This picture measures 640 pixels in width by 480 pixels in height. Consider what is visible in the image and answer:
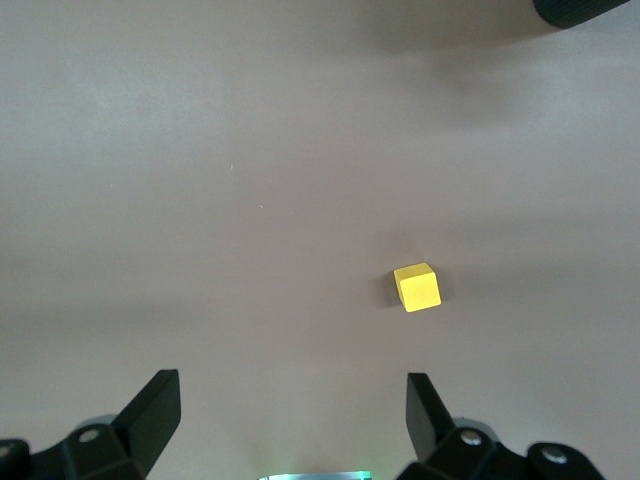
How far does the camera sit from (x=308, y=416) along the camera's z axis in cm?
63.0

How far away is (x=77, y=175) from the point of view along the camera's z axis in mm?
537

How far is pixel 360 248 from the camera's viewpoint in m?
0.561

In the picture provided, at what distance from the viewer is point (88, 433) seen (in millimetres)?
111

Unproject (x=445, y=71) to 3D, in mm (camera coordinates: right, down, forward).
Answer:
(161, -222, 503)

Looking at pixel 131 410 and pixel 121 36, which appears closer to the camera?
pixel 131 410

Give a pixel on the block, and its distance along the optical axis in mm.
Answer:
[418, 288], 526 mm

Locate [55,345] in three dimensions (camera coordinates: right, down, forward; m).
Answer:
(-0.419, 0.163, 0.601)

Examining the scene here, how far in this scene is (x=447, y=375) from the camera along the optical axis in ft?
2.006

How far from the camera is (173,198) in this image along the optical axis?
54.4 centimetres

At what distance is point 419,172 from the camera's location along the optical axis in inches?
21.06

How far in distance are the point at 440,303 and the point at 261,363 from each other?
11.38 inches

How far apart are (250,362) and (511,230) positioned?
44.0 cm

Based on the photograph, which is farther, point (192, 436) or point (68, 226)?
point (192, 436)

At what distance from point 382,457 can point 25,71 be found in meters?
0.781

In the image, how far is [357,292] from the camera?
57.8 centimetres

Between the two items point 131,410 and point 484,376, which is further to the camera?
point 484,376

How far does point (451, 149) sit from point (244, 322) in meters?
0.391
